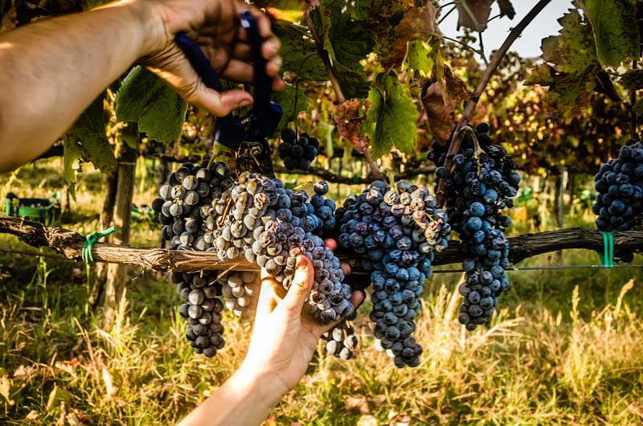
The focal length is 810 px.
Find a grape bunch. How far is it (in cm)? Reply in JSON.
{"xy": [479, 218], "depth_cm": 91.2}
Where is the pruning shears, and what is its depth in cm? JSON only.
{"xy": [261, 108], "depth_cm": 84.2}
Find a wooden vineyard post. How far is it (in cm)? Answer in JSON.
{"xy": [120, 233], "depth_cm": 193.9}
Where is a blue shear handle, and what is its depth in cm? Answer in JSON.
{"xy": [211, 82], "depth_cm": 78.5}
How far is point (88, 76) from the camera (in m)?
0.667
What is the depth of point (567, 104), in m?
1.067
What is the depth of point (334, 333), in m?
0.925
